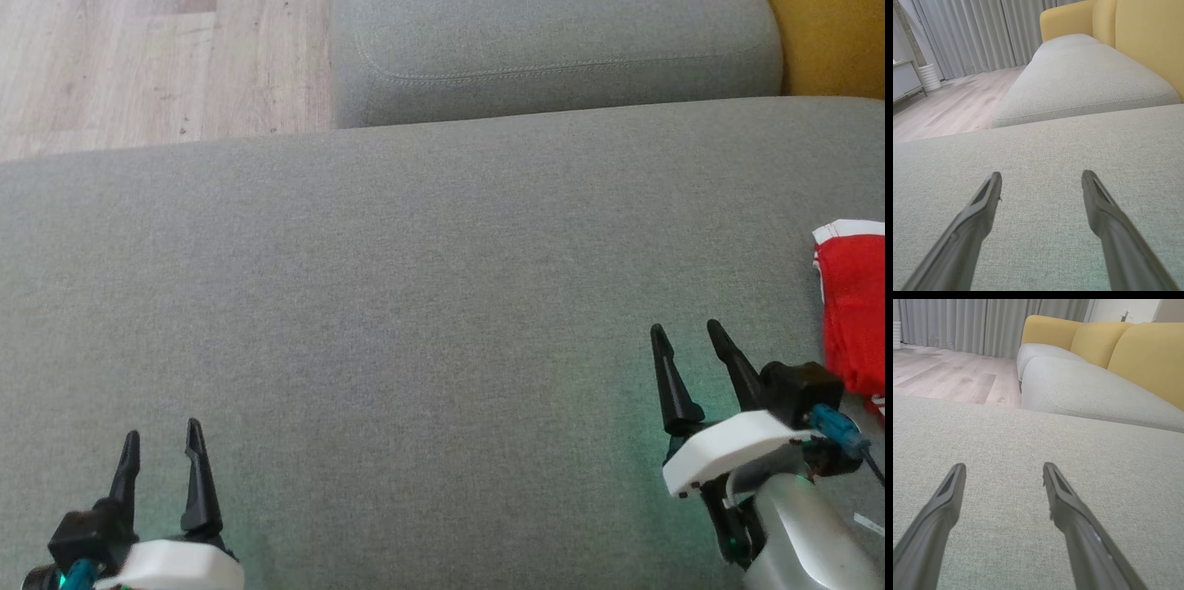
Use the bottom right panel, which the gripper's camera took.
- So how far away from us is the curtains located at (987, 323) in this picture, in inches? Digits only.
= 123.3
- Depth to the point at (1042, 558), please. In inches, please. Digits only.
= 6.1
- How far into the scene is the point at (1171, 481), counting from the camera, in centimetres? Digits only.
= 27.8
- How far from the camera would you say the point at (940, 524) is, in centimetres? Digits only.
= 7.0
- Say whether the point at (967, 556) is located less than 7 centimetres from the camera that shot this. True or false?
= false
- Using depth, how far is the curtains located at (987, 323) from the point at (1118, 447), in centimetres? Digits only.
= 354.0
